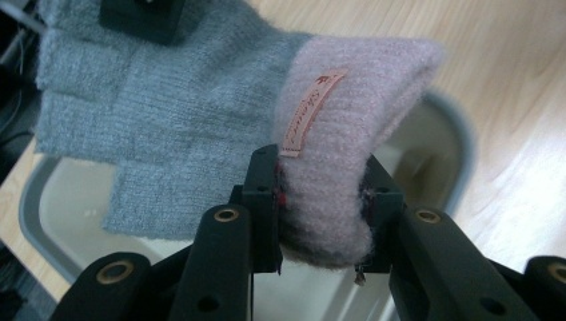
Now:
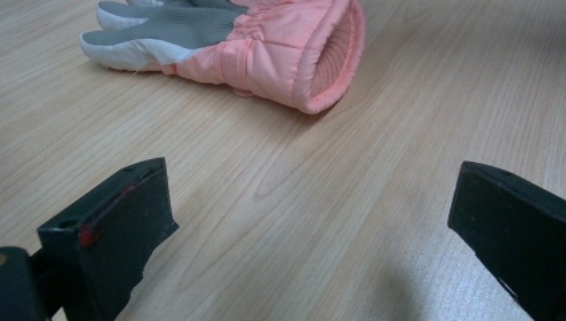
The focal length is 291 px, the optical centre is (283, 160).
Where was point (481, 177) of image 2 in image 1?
on the gripper
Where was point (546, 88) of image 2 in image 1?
out of view
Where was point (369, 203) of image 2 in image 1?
out of view
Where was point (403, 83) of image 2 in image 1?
out of view
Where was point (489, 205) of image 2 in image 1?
on the gripper
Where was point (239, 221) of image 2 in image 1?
[528, 91]
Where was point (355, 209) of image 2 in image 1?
out of view
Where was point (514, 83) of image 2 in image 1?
out of view
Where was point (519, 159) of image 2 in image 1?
out of view
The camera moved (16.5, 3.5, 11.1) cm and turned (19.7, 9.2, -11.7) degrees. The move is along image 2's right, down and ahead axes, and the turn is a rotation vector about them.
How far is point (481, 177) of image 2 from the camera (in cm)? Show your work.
In image 1: it moves with the camera, so can't triangulate
Estimated depth ≈ 7.7 cm
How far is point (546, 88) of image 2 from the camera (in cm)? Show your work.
In image 1: out of view, so can't triangulate
Estimated depth ≈ 17.0 cm
